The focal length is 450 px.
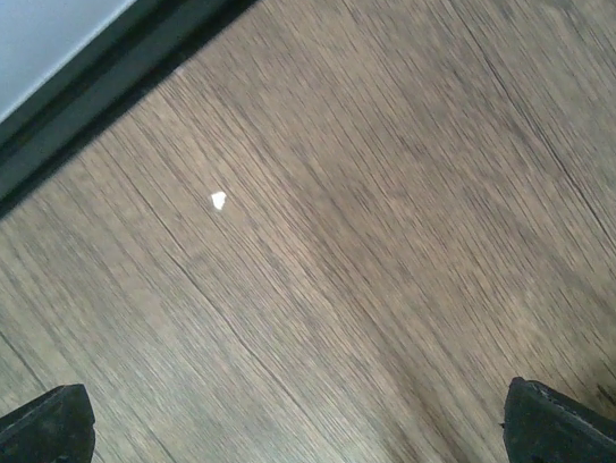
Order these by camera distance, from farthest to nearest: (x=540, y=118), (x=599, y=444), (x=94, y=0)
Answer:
(x=94, y=0), (x=540, y=118), (x=599, y=444)

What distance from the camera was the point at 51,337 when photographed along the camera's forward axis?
0.627ft

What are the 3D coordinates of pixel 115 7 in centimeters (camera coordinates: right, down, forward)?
(-9.8, -11.4, 22.6)

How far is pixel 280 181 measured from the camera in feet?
0.590

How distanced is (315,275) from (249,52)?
0.093m

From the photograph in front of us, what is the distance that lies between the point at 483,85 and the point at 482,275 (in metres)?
0.072

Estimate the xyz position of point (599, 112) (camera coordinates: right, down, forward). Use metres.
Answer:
(0.108, -0.044, 0.168)

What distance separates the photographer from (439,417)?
17.8cm

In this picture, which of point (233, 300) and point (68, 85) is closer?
point (233, 300)

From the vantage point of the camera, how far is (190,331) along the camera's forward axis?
0.185 meters

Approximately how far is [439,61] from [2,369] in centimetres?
22.9

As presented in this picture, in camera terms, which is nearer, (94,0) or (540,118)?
(540,118)

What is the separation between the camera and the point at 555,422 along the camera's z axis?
7.6 centimetres

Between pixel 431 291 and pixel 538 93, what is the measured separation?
84 mm

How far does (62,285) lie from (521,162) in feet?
0.642

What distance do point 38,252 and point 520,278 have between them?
0.663ft

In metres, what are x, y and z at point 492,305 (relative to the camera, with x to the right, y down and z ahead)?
(0.072, 0.029, 0.174)

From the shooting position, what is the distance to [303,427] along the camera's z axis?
0.600 feet

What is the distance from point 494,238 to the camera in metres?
0.173

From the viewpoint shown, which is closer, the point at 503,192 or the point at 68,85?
the point at 503,192

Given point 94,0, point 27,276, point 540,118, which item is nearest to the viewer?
point 540,118

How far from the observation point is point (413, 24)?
0.173 metres

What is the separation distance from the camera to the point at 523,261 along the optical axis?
6.79 inches
